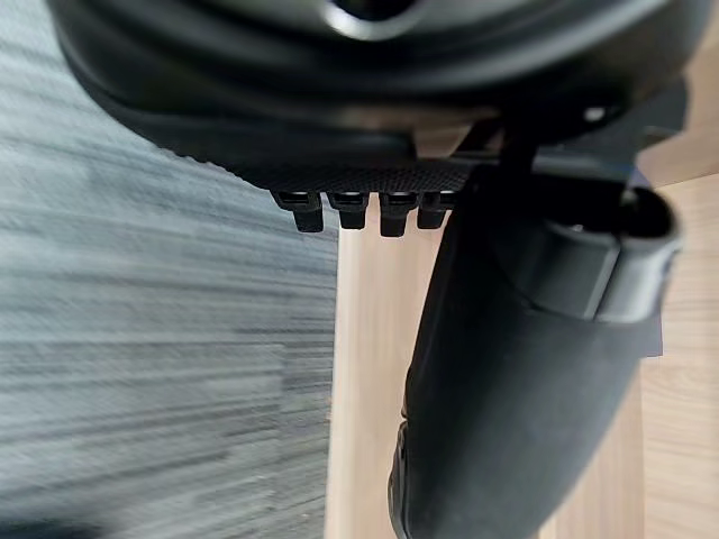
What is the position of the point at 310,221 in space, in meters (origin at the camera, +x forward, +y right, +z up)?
(0.161, -0.030, 0.031)

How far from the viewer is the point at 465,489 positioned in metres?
0.06

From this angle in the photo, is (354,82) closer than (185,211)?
Yes

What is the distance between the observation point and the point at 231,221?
0.62 metres

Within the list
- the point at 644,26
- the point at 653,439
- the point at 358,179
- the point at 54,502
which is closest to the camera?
the point at 644,26

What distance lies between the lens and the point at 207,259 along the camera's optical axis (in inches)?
23.32

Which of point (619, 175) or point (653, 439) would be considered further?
point (653, 439)

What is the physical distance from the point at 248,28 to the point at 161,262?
0.61m

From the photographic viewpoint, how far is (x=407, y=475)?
0.07 meters

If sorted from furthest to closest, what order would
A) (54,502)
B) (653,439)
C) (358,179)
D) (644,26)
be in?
(653,439) > (54,502) > (358,179) > (644,26)

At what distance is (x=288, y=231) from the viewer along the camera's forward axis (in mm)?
691

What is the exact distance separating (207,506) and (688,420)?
2.707 feet

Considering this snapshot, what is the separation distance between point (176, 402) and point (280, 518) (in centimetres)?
30.8

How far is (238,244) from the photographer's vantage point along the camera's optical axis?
0.63 meters

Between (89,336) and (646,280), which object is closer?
(646,280)

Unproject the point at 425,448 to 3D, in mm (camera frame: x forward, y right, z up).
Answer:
(58, 9, -28)

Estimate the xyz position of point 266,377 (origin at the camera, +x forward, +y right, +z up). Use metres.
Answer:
(0.645, -0.206, -0.176)

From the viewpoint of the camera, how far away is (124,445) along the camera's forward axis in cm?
50.4

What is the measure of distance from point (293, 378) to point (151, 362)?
0.821ft

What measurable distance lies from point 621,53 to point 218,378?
0.66 m

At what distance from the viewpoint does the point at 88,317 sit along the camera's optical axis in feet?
1.60

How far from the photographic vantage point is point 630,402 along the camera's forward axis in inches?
23.02

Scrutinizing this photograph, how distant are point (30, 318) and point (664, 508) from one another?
102.6 cm
